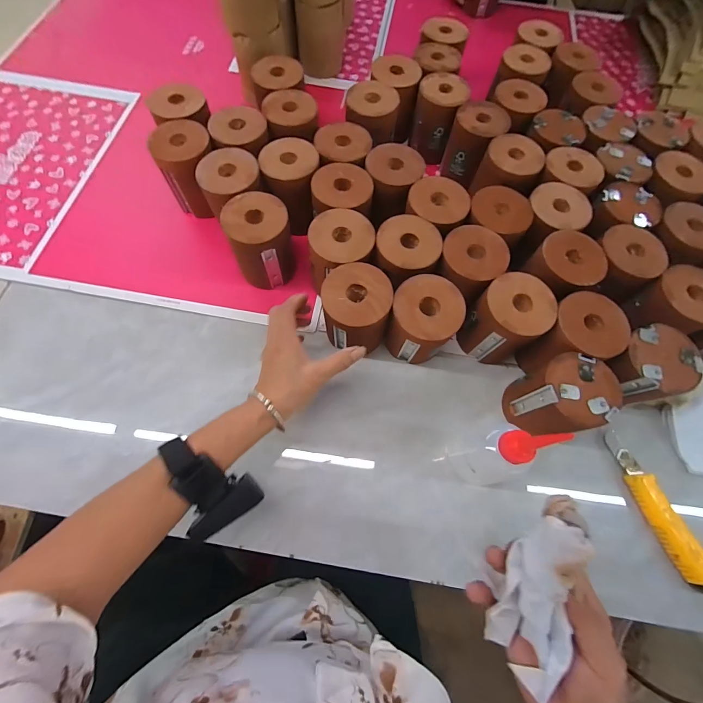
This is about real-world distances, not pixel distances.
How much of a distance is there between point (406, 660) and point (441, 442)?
0.223 m

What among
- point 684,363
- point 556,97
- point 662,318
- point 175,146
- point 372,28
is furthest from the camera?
point 372,28

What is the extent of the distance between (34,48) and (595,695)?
4.078 ft

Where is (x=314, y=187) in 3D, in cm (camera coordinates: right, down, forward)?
(-4.7, -20.8, 42.6)

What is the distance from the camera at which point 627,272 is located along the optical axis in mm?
415

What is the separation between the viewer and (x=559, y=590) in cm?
21.9

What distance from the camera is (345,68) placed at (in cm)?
68.1

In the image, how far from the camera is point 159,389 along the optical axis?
0.424m

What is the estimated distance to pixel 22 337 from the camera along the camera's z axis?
435 mm

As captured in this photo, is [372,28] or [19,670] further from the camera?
[372,28]

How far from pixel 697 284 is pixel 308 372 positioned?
0.466 m

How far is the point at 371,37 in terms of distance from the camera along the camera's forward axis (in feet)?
2.431

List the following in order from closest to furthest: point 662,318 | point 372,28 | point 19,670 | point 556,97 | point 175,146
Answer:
point 19,670 < point 662,318 < point 175,146 < point 556,97 < point 372,28

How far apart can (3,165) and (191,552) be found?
68.9 centimetres

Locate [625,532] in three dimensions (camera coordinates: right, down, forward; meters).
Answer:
(0.311, 0.206, 0.380)

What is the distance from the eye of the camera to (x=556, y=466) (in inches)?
16.21

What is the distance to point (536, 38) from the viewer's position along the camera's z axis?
0.581 metres

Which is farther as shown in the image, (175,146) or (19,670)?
(175,146)

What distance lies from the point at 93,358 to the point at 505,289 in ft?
1.682

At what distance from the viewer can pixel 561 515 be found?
229 millimetres

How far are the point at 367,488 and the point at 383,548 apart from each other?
6.3 cm

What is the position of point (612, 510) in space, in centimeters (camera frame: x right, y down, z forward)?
(30.4, 18.5, 39.0)
